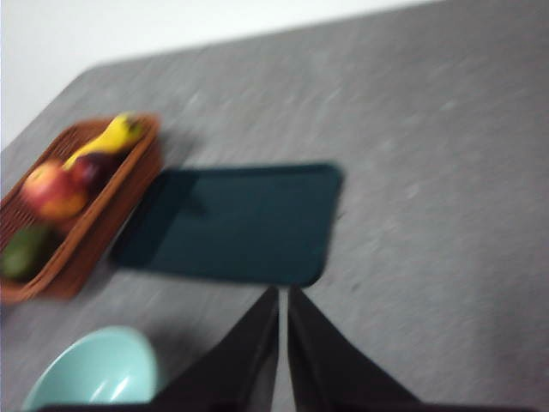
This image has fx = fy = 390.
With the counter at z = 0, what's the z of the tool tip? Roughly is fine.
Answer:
I'd estimate 0.20 metres.
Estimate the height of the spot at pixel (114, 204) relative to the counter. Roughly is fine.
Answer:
It's 0.03 metres up.
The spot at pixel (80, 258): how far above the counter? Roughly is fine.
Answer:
Its height is 0.03 metres.
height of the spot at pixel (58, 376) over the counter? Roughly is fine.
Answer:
Its height is 0.05 metres.
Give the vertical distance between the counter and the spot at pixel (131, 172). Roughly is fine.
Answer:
Its height is 0.05 metres.
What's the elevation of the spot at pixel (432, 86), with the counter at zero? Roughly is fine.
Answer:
Its height is 0.00 metres.
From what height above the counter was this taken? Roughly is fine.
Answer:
It's 0.31 metres up.
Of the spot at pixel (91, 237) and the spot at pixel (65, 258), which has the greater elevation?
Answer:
It's the spot at pixel (65, 258).
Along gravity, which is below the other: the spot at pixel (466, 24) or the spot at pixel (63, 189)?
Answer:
The spot at pixel (466, 24) is lower.
